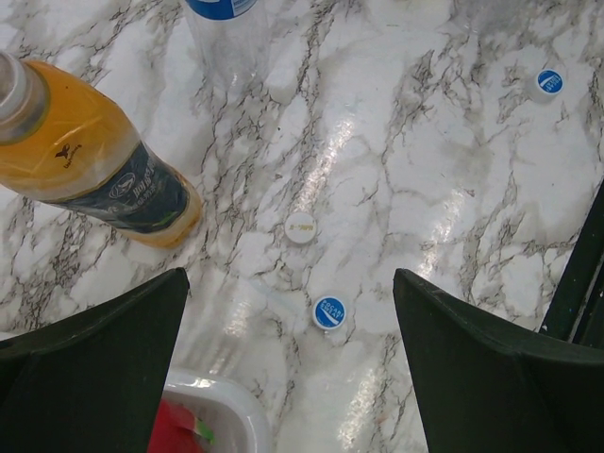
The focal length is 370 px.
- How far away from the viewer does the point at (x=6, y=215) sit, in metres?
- 0.331 metres
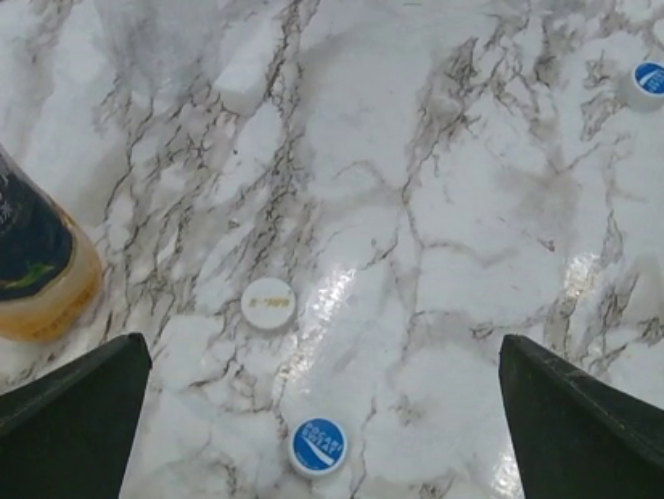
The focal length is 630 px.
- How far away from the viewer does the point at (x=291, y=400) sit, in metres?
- 0.323 metres
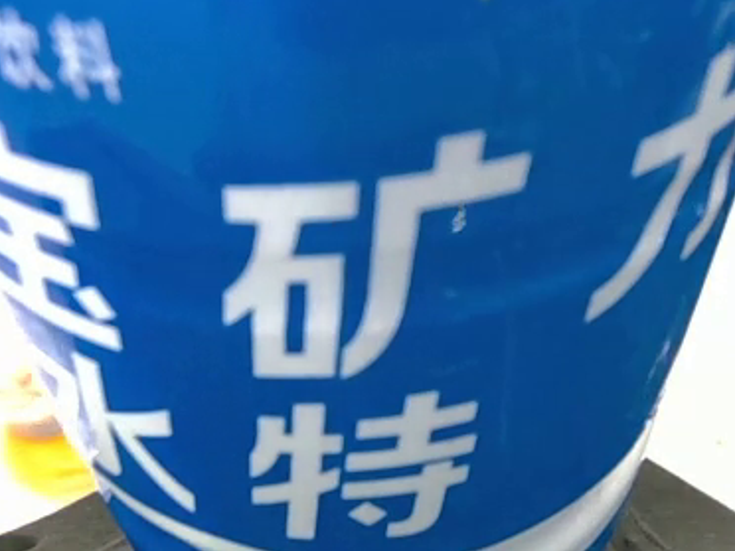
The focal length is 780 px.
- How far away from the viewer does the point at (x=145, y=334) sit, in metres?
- 0.055 metres
